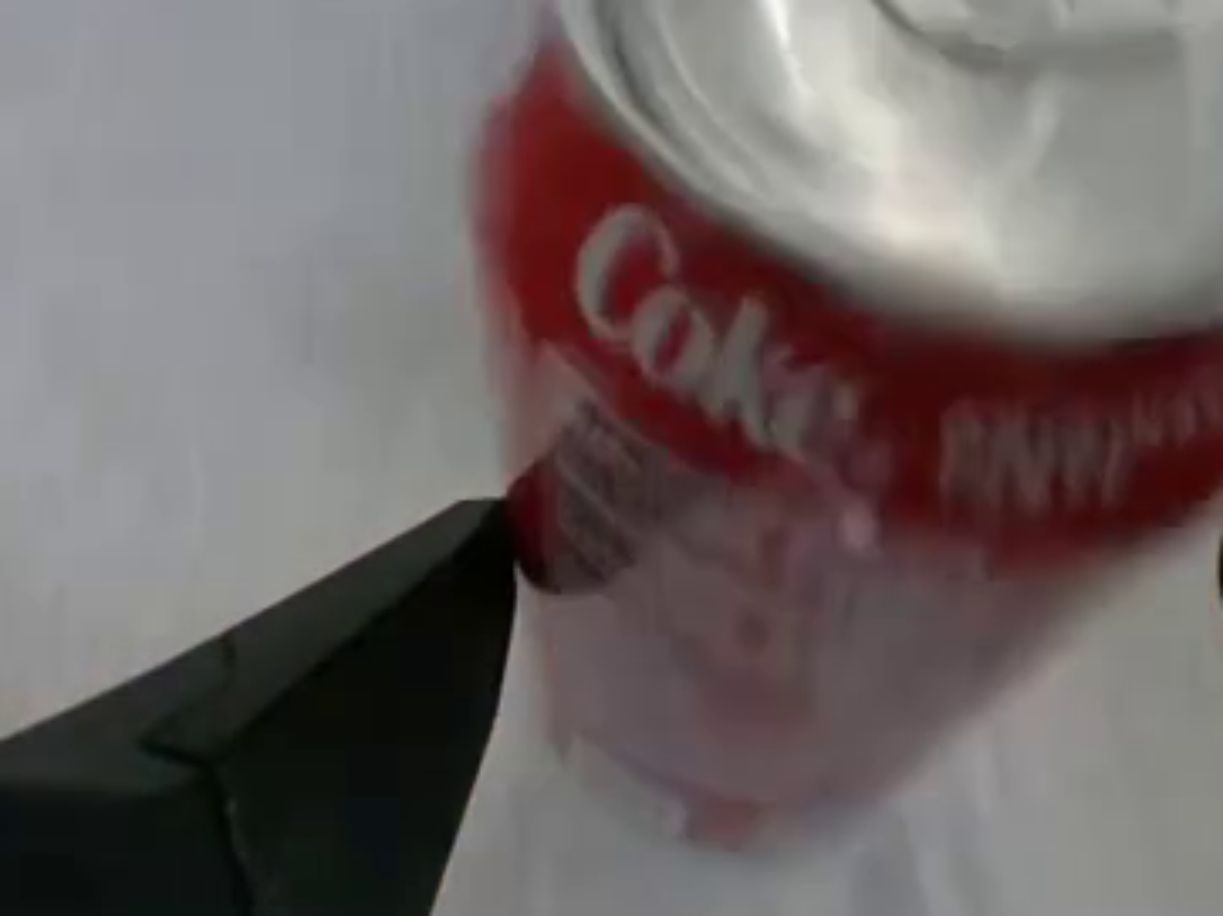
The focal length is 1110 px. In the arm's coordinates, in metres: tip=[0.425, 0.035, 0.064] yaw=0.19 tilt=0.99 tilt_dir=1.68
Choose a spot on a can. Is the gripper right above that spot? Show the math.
Can: pixel (937, 126)
Spot straight below the gripper: (884, 566)
Error right in the picture ≈ -0.008 m (measured parallel to the ground, though from here the point appears right of the landing spot)
Error up in the picture ≈ 0.000 m
Picture right, in the arm's axes = (cos(yaw), sin(yaw)) = (cos(0.19), sin(0.19)) = (0.982, 0.189)
Picture up, in the arm's axes = (-sin(yaw), cos(yaw)) = (-0.189, 0.982)
Move = error right × picture right + error up × picture up = -0.008 × (0.982, 0.189) + 0.000 × (-0.189, 0.982) = (-0.008, -0.002) m
New position = tip + move = (0.425, 0.035) + (-0.008, -0.002) = (0.417, 0.033) m
Length of the move = √((-0.008)² + (-0.002)²) = 0.008 m
Lined up (within 0.02 m)? 0.008 < 0.02, so yes
